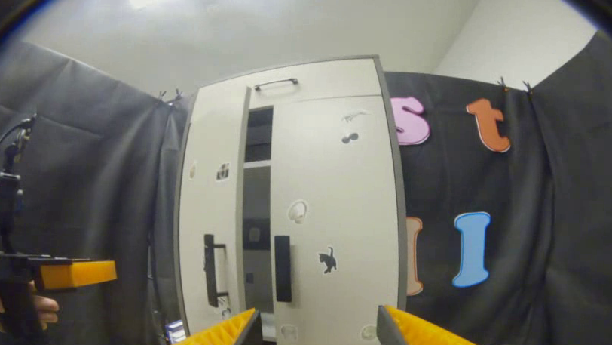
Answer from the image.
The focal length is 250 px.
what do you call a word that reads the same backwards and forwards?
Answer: a palindrome
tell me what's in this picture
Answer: a pale cabinet with sliding doors and stickers stands in front of dark curtains with big letters on them, with gripper fingers at the edges of the view.
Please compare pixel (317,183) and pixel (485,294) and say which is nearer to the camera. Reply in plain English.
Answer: I'd say pixel (317,183).
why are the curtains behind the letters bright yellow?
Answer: they're black, not yellow
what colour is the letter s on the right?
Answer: the letter s is pink.
